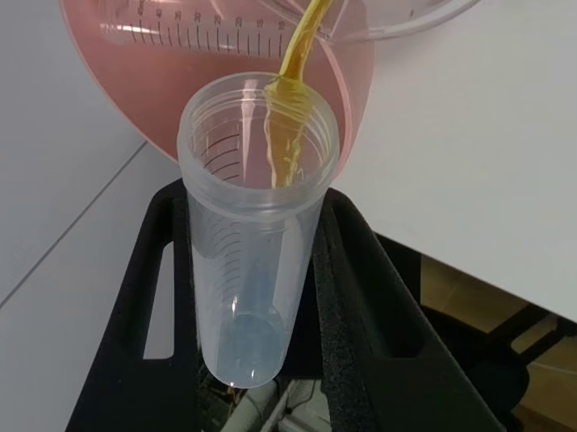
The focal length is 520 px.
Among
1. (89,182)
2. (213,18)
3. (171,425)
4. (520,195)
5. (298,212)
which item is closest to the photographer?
(171,425)

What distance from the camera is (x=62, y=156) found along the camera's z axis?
362mm

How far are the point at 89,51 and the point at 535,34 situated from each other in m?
0.20

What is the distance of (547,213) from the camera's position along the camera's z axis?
293 mm

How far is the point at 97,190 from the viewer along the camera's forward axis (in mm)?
417

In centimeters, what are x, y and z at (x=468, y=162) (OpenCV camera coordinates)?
(9.3, -2.8, 29.1)

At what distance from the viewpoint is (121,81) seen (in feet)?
0.89

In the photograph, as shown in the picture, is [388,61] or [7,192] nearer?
[388,61]

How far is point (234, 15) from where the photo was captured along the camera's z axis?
0.23 m

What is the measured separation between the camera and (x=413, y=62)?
0.851 ft

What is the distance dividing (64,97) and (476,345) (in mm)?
1022

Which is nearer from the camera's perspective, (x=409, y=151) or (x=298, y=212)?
(x=298, y=212)

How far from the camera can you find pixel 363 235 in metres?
0.11

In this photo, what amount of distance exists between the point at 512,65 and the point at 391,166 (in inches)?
3.88

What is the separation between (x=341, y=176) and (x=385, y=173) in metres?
0.03

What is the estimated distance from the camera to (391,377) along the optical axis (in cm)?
7.8

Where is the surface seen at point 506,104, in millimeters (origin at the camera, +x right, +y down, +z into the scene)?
(97, -51, 253)

